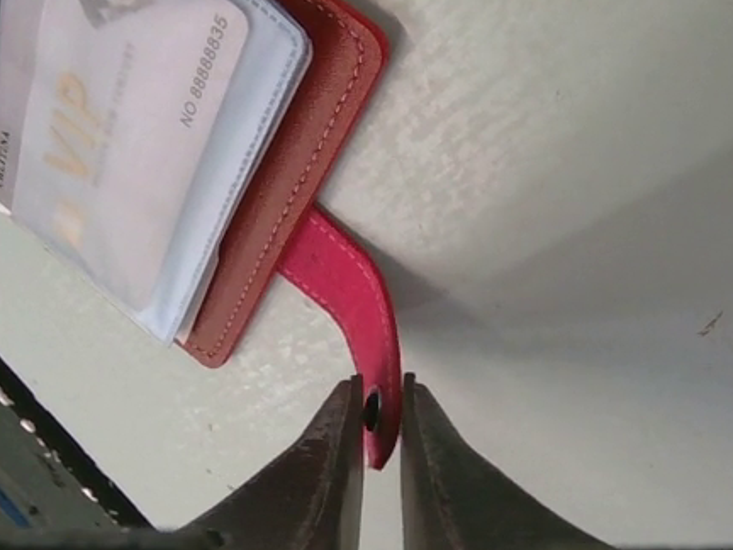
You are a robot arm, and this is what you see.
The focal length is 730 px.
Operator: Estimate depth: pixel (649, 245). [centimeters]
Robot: 12.9 centimeters.
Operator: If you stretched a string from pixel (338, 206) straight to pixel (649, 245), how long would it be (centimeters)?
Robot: 6.3 centimeters.
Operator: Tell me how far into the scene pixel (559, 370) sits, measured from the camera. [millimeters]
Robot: 151 millimeters.
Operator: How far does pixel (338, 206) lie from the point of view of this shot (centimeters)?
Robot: 15.6 centimeters.
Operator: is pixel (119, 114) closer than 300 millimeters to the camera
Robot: Yep.
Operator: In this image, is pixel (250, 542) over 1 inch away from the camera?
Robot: Yep.
